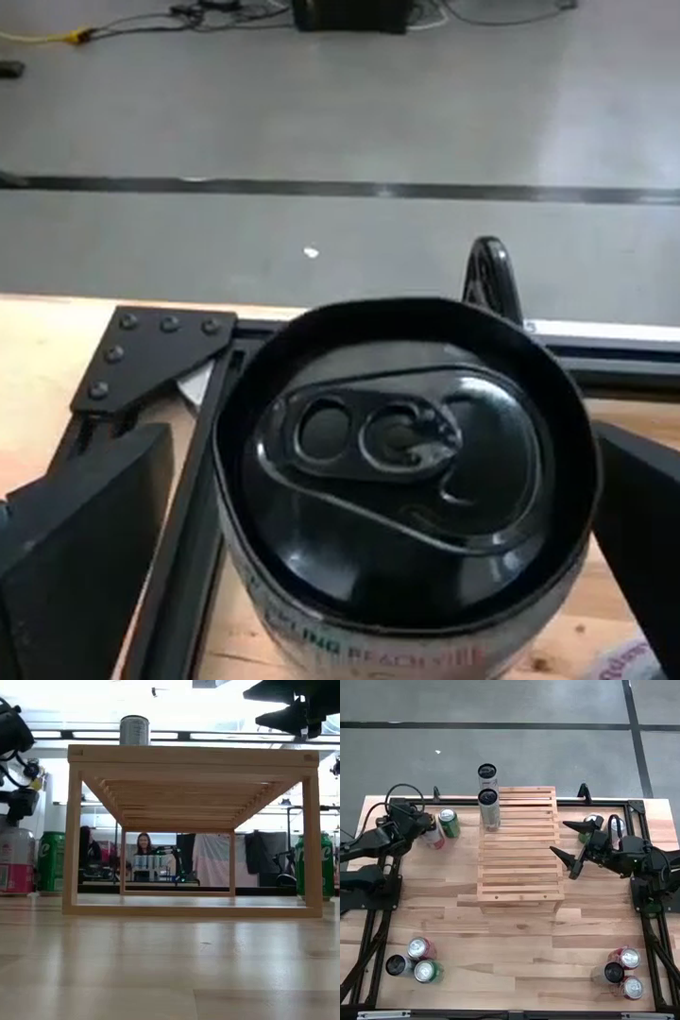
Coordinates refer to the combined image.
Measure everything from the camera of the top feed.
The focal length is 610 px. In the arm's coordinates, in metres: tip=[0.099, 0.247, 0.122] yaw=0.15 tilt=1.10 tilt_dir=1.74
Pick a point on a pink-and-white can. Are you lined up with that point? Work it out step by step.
Pink-and-white can: pixel (404, 480)
Going straight down, the gripper lands at: (379, 452)
Error right in the picture ≈ 0.001 m
Error up in the picture ≈ -0.018 m
Picture right, in the arm's axes = (cos(yaw), sin(yaw)) = (cos(0.15), sin(0.15)) = (0.989, 0.149)
Picture up, in the arm's axes = (-sin(yaw), cos(yaw)) = (-0.149, 0.989)
Move = error right × picture right + error up × picture up = 0.001 × (0.989, 0.149) + (-0.018) × (-0.149, 0.989) = (0.004, -0.018) m
New position = tip + move = (0.099, 0.247) + (0.004, -0.018) = (0.103, 0.229) m
Distance to move = √(0.004² + (-0.018)²) = 0.018 m
Lined up (within 0.02 m)? 0.018 < 0.02, so yes
